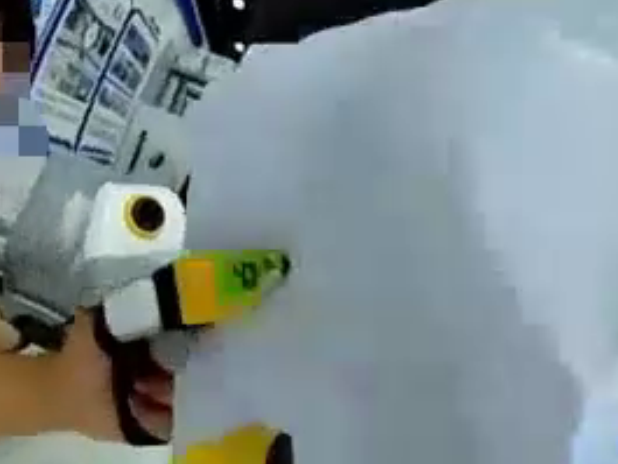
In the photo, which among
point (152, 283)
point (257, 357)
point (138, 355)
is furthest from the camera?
point (138, 355)

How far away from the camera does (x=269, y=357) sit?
179 mm

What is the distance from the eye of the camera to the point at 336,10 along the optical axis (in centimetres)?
79.5

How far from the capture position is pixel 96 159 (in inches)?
150.90

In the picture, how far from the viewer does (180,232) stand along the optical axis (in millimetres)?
291

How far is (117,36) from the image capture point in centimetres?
325.0

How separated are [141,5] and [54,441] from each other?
374.1 cm

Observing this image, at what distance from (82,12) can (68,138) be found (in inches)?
36.03

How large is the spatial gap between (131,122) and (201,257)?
15.356 ft

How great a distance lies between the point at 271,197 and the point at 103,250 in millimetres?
128

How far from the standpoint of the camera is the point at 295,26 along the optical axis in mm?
878

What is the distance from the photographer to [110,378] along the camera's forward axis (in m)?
0.270

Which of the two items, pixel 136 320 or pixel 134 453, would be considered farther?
pixel 134 453

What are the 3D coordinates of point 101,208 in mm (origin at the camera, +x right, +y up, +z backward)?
(-124, 12, -272)

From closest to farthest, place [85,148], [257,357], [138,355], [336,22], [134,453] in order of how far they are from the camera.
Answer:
[257,357]
[138,355]
[134,453]
[336,22]
[85,148]

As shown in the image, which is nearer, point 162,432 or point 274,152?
point 274,152

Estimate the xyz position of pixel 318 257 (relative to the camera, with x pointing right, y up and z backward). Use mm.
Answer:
(3, -9, -172)

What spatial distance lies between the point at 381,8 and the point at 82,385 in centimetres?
68.0

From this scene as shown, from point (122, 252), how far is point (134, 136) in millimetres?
4595

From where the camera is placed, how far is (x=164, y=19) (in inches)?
160.69

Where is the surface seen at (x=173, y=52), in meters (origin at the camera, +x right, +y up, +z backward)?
(-1.508, 1.819, -4.802)

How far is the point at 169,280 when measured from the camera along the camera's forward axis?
207 millimetres
